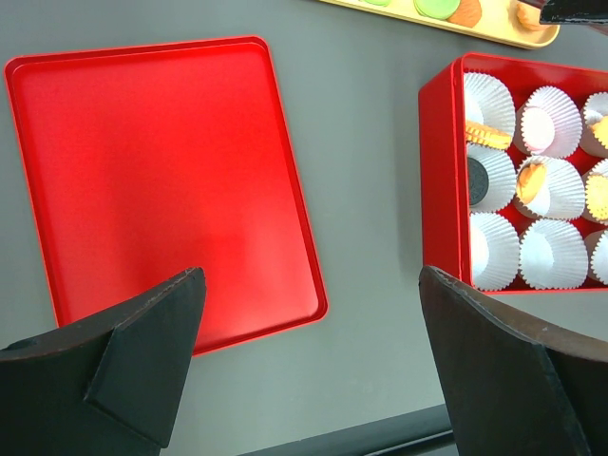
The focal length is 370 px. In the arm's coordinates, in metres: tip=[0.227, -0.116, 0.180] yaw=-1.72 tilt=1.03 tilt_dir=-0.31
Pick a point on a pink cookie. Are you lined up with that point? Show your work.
Pink cookie: pixel (537, 123)
Where the gripper would land if lowered straight down: (263, 277)
Error right in the image ≈ 0.271 m
Error up in the image ≈ 0.154 m
Image right, in the arm's axes = (cos(yaw), sin(yaw)) = (cos(-1.72), sin(-1.72)) = (-0.149, -0.989)
Image up, in the arm's axes = (-sin(yaw), cos(yaw)) = (0.989, -0.149)
Move = error right × image right + error up × image up = 0.271 × (-0.149, -0.989) + 0.154 × (0.989, -0.149) = (0.112, -0.291) m
New position = tip + move = (0.227, -0.116) + (0.112, -0.291) = (0.339, -0.407) m
Distance to move = √(0.112² + (-0.291)²) = 0.312 m
Lined up (within 0.02 m)? 0.312 ≥ 0.02, so no
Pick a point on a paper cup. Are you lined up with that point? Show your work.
Paper cup: pixel (495, 242)
Where the gripper would land if lowered straight down: (263, 277)
Error right in the image ≈ 0.209 m
Error up in the image ≈ 0.031 m
Image right, in the arm's axes = (cos(yaw), sin(yaw)) = (cos(-1.72), sin(-1.72)) = (-0.149, -0.989)
Image up, in the arm's axes = (-sin(yaw), cos(yaw)) = (0.989, -0.149)
Move = error right × image right + error up × image up = 0.209 × (-0.149, -0.989) + 0.031 × (0.989, -0.149) = (0.000, -0.211) m
New position = tip + move = (0.227, -0.116) + (0.000, -0.211) = (0.227, -0.327) m
Distance to move = √(0.000² + (-0.211)²) = 0.211 m
Lined up (within 0.02 m)? 0.211 ≥ 0.02, so no
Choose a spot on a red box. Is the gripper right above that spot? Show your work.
Red box: pixel (446, 247)
Where the gripper would land if lowered straight down: (263, 277)
Error right in the image ≈ 0.149 m
Error up in the image ≈ 0.025 m
Image right, in the arm's axes = (cos(yaw), sin(yaw)) = (cos(-1.72), sin(-1.72)) = (-0.149, -0.989)
Image up, in the arm's axes = (-sin(yaw), cos(yaw)) = (0.989, -0.149)
Move = error right × image right + error up × image up = 0.149 × (-0.149, -0.989) + 0.025 × (0.989, -0.149) = (0.003, -0.151) m
New position = tip + move = (0.227, -0.116) + (0.003, -0.151) = (0.230, -0.267) m
Distance to move = √(0.003² + (-0.151)²) = 0.151 m
Lined up (within 0.02 m)? 0.151 ≥ 0.02, so no
